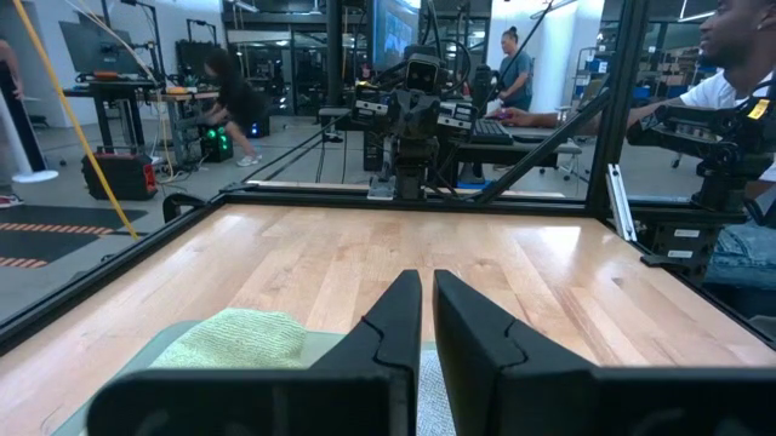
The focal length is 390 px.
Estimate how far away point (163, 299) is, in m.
0.439
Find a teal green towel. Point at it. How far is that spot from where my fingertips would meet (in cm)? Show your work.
Where the fingertips would meet: pixel (427, 291), depth ~ 11.0 cm
Teal green towel: pixel (246, 338), depth ~ 25.3 cm
Ahead = object depth - fingertip depth = 25.3 - 11.0 = 14.3 cm
Right of the fingertips ~ -10.4 cm
Down from the fingertips ~ 5.6 cm
Straight-line distance = sqrt(ahead**2 + right**2 + down**2) = sqrt(14.3**2 + (-10.4)**2 + 5.6**2) = 18.5 cm
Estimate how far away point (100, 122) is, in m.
3.686
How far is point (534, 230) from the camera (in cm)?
67.5
